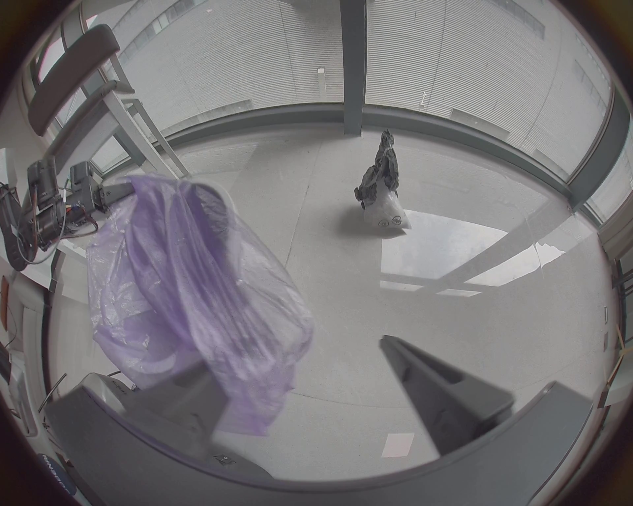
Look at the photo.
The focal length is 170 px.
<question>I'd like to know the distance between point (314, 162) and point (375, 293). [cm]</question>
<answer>Just about 43.1 centimeters.</answer>
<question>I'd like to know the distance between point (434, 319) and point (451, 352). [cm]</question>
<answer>Just about 8.1 centimeters.</answer>
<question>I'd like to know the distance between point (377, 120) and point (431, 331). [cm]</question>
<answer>Just about 72.4 centimeters.</answer>
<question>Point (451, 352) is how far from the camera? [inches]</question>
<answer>About 10.2 inches.</answer>
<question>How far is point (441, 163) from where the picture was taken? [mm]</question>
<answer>Depth: 455 millimeters.</answer>
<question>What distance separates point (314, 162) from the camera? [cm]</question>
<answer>I'd estimate 50.9 centimeters.</answer>
